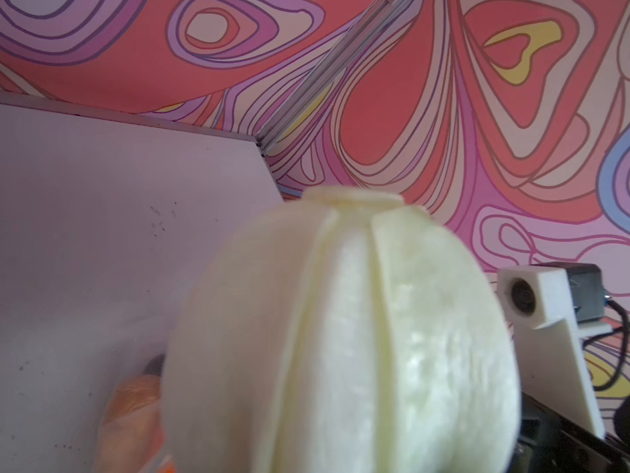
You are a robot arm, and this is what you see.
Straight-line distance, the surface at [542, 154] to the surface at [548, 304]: 43.0 cm.
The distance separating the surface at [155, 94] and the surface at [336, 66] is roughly 36.8 cm.
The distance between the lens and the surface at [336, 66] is 64.6 cm.
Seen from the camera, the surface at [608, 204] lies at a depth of 42.2 cm.
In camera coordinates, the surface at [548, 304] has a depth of 15.2 cm.
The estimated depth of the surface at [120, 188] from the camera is 44.6 cm.
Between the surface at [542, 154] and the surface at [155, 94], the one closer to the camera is the surface at [542, 154].
